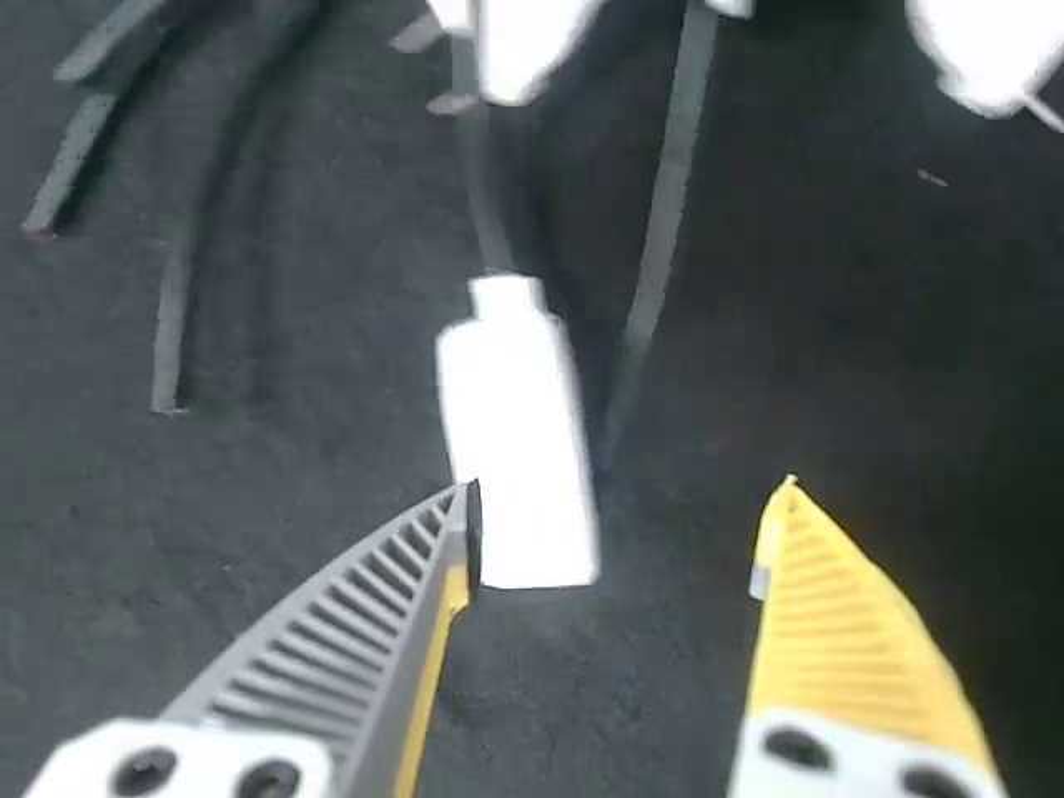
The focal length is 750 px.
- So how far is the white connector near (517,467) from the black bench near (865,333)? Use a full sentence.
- Taking depth into account, the white connector and the black bench are 8cm apart.
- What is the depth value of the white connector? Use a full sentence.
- In this image, the depth of the white connector is roughly 13cm.
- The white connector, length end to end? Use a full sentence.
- The object referred to as the white connector is roughly 6cm long.
